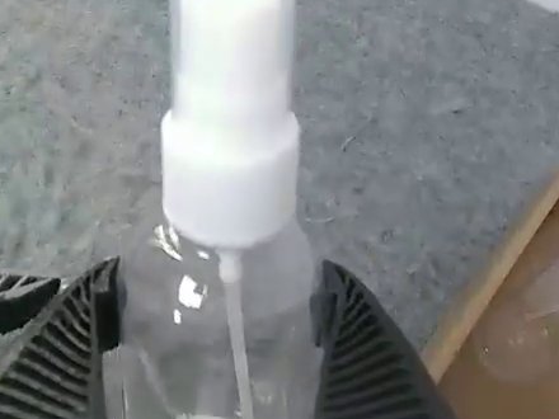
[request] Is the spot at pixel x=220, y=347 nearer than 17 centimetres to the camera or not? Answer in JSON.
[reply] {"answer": true}
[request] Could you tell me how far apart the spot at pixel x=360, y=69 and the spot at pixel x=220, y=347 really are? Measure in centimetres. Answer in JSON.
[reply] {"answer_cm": 32}
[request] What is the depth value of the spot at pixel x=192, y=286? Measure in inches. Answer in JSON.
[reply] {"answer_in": 4}
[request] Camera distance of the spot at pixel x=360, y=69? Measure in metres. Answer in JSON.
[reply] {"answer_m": 0.40}
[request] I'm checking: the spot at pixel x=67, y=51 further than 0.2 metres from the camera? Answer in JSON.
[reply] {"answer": true}
